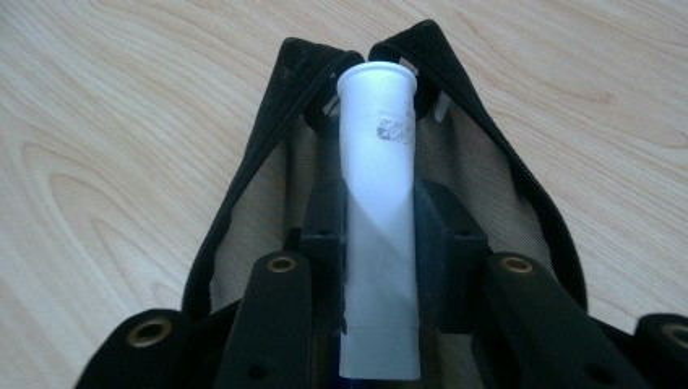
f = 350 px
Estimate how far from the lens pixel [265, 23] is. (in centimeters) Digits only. 21.8
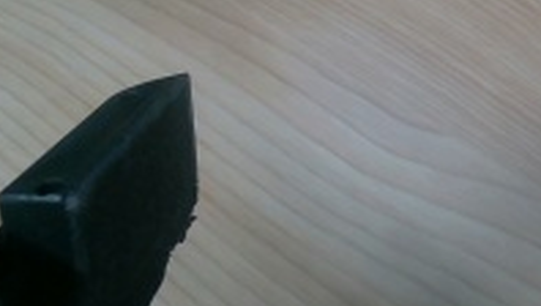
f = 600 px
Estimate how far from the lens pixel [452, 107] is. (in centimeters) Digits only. 15.9
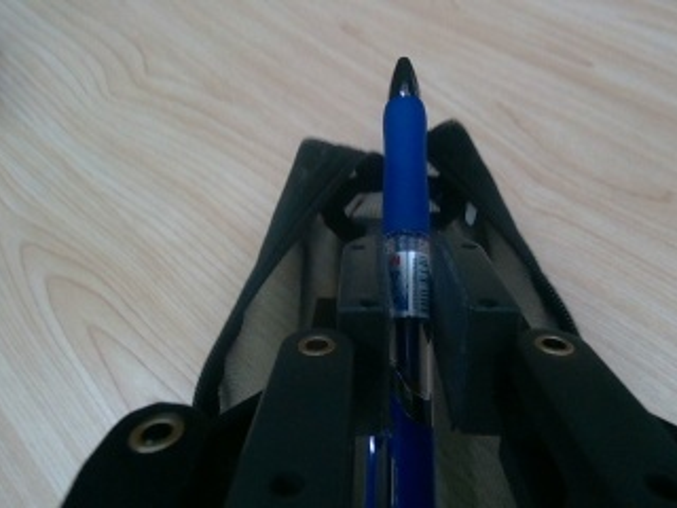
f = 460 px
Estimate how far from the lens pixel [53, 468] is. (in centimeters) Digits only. 18.8
